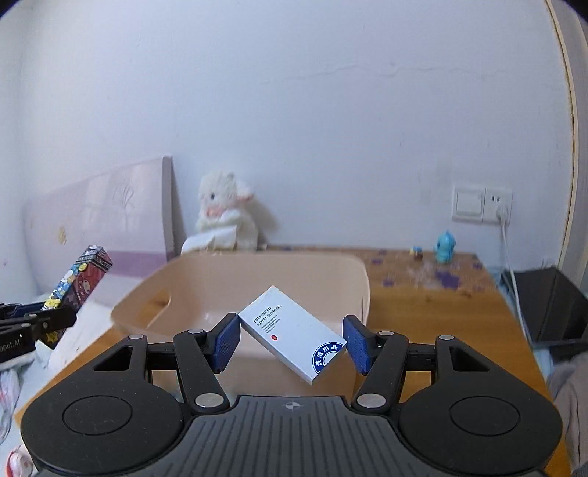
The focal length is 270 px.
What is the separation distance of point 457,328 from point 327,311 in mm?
217

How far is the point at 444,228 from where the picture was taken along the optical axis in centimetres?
61.2

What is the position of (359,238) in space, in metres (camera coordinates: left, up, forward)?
(-0.177, 0.049, 0.695)

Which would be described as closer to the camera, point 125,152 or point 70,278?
point 70,278

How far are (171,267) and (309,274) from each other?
0.720 feet

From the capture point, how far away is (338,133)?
0.60m

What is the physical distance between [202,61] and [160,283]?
642mm

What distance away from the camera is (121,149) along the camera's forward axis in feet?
2.65

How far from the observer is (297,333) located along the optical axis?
12.6 centimetres

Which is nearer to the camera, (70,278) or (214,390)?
(214,390)

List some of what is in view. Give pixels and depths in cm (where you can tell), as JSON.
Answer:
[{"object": "basket", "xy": [243, 290], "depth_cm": 43.6}, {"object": "white plush toy", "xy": [224, 217], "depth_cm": 64.7}, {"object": "dark bin", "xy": [551, 308]}, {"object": "wooden table", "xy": [434, 316], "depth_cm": 41.1}]

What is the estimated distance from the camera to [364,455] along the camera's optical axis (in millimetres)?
40

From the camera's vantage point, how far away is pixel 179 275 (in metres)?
0.43

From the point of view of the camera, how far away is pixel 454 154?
53.3 centimetres

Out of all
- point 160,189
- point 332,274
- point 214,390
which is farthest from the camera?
point 160,189

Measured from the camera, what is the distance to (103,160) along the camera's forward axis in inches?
33.52

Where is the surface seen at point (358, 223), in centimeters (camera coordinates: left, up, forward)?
(-17.2, 8.7, 67.9)

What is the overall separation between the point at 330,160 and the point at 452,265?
0.39 metres
